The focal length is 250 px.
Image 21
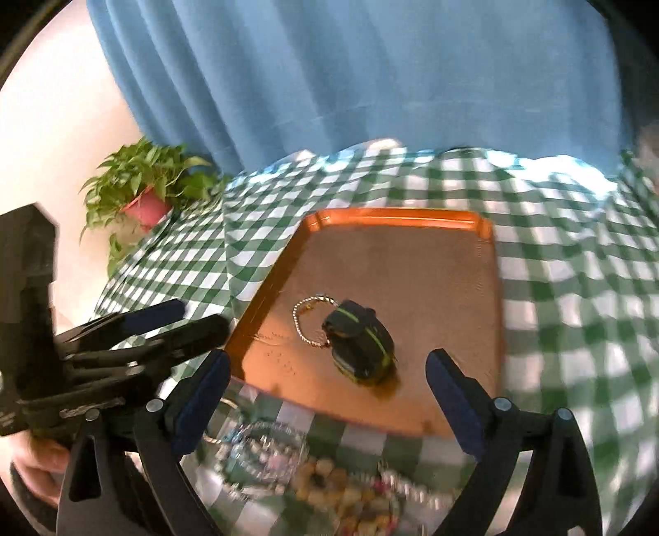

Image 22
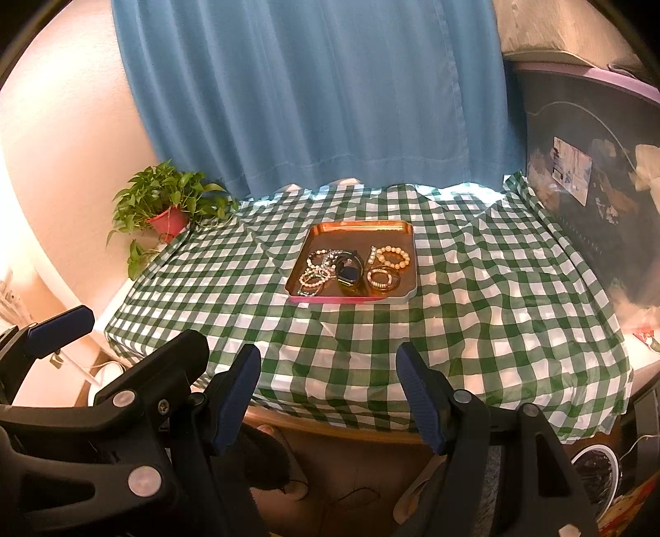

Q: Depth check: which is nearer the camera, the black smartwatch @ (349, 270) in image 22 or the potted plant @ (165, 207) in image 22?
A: The black smartwatch
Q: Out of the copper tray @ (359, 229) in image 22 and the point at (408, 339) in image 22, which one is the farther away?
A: The copper tray @ (359, 229) in image 22
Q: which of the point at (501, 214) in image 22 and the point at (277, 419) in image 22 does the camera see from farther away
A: The point at (277, 419) in image 22
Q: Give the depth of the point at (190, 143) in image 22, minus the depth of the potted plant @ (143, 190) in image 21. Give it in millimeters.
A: 222 mm
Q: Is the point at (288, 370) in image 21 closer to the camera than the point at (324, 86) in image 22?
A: Yes
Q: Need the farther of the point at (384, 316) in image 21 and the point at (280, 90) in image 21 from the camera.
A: The point at (280, 90) in image 21
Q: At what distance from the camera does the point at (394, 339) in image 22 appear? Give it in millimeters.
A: Roughly 375 mm
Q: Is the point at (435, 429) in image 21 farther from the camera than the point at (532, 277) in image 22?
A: No
